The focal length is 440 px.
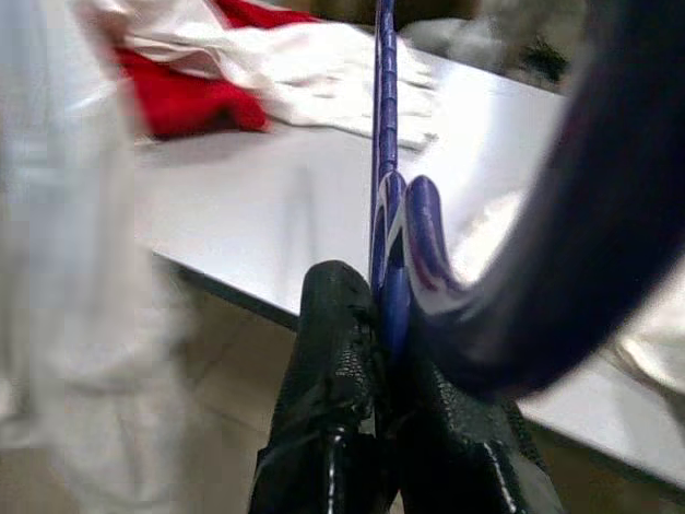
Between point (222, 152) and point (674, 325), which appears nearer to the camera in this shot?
point (674, 325)

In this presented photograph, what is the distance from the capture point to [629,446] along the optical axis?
25.1 centimetres

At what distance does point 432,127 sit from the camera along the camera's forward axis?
1.718ft

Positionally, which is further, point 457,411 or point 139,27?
point 139,27

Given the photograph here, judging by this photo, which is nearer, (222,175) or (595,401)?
(595,401)

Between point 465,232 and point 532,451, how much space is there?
317mm

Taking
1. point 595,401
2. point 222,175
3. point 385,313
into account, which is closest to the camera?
point 385,313

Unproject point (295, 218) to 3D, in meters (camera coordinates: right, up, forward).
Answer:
(-0.037, 0.030, 0.353)

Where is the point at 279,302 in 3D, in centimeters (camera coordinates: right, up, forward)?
(-4.0, -2.9, 28.5)

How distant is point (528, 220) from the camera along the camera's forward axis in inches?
2.26

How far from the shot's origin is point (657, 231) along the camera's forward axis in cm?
4.7

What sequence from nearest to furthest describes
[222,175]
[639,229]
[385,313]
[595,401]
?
[639,229] → [385,313] → [595,401] → [222,175]

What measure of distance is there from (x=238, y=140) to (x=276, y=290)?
0.629ft

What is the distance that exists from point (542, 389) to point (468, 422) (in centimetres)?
1.1

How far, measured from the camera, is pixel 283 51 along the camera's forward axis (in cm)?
50.0

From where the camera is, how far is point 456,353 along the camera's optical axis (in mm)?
65

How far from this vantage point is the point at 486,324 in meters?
0.061

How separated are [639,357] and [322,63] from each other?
43.3 centimetres

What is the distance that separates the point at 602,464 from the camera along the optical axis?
0.807 ft

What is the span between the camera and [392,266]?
0.085m

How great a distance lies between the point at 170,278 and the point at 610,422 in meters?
0.285

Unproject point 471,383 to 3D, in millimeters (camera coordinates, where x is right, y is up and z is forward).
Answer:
(18, -18, 64)
